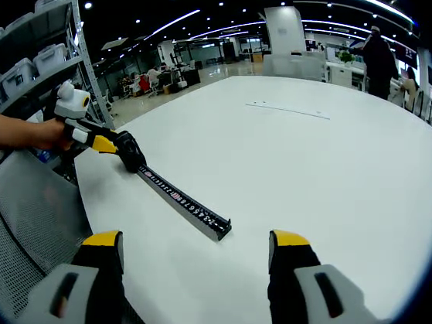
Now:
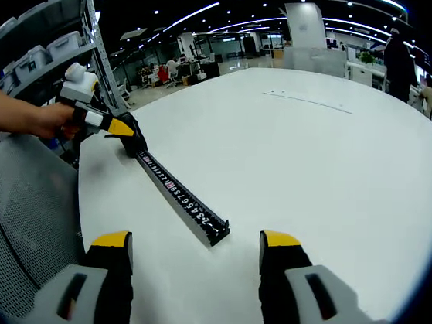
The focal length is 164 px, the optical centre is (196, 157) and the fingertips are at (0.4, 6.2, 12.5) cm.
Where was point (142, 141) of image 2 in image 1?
[141, 157]
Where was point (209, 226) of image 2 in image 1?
[215, 225]
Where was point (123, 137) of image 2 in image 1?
[117, 153]
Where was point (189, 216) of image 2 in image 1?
[198, 219]
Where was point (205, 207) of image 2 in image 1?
[210, 211]
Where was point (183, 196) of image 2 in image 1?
[189, 204]
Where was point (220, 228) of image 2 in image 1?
[224, 225]
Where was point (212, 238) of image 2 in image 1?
[219, 234]
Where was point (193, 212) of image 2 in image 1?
[200, 216]
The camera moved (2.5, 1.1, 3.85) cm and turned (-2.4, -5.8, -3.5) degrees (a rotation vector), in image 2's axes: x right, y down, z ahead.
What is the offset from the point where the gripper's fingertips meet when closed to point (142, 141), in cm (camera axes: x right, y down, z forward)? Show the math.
Match in image 1: (141, 157)
Lens distortion: small
With the camera's turn undone = (141, 157) rotated by (2.4, 5.8, 3.5) degrees = (159, 147)
Disparity in x = 159 - 142 = 17 px
Pixels from centre = 159 - 196 = -37 px
Depth = (focal length · move right - pixels from centre · move ahead) / disparity = (164 · 2.5 - (-37) · 3.85) / 17 = (410 - (-142.45)) / 17 = 552.45 / 17 = 32.5 cm
Right of the camera ≈ -11.3 cm
Down from the camera ≈ -3.3 cm
Offset = (right, down, depth) - fingertips = (-11.3, -3.3, 32.5) - (0.4, 6.2, 12.5) = (-11.7, -9.5, 20.0) cm
Between the fingers? no
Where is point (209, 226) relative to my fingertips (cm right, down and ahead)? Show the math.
Match in image 1: (215, 225)
Lens distortion: small
With the camera's turn undone = (215, 225) rotated by (2.4, 5.8, 3.5) degrees = (228, 220)
Disparity in x = 228 - 209 = 19 px
Pixels from centre = 228 - 196 = 32 px
Depth = (focal length · move right - pixels from centre · move ahead) / disparity = (164 · 2.5 - 32 · 3.85) / 19 = (410 - 123.2) / 19 = 286.8 / 19 = 15.1 cm
Right of the camera ≈ 1.2 cm
Down from the camera ≈ 6.8 cm
Offset = (right, down, depth) - fingertips = (1.2, 6.8, 15.1) - (0.4, 6.2, 12.5) = (0.8, 0.6, 2.6) cm
Between the fingers? no
